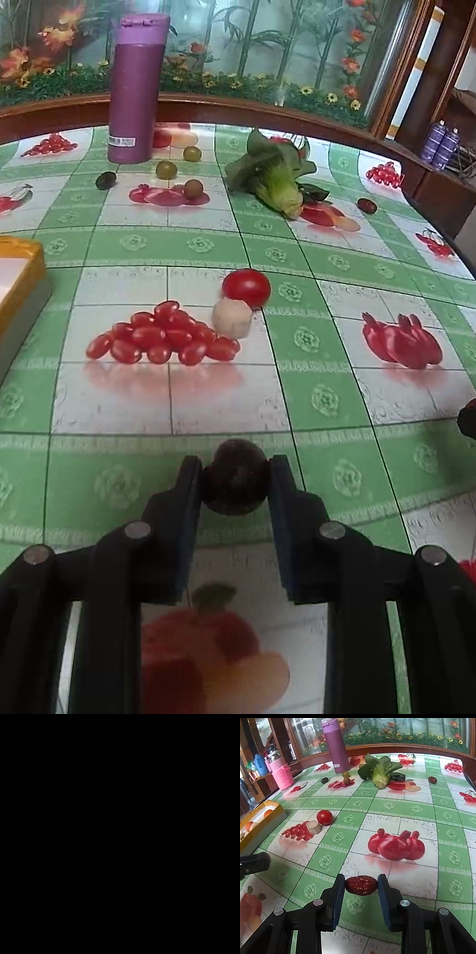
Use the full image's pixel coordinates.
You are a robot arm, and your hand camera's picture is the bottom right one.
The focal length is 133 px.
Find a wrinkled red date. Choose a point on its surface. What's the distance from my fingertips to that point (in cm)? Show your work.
Where the fingertips would meet: pixel (360, 879), depth ≈ 12.9 cm
Wrinkled red date: pixel (361, 885), depth ≈ 11.5 cm
Forward = object depth - fingertip depth = 11.5 - 12.9 = -1.4 cm
Right of the fingertips ≈ 0.1 cm
Down from the fingertips ≈ 0.1 cm
Total distance = √(forward² + right² + down²) = √((-1.4)² + 0.1² + 0.1²) = 1.4 cm
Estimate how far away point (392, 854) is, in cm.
18.7
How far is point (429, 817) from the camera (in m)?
0.22
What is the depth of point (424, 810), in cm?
23.6
